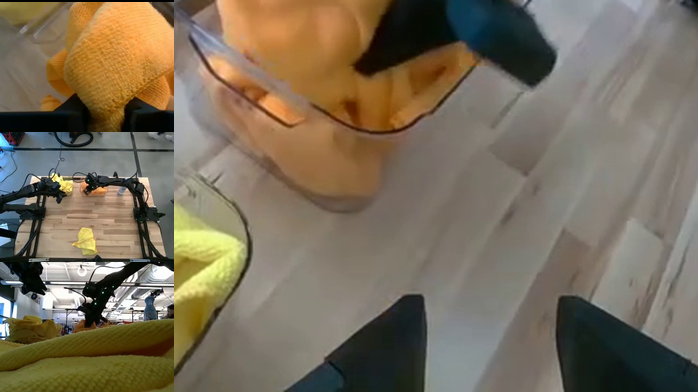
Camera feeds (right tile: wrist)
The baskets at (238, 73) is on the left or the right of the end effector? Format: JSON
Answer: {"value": "left"}
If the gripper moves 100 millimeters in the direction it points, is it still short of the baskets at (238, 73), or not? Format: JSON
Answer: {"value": true}
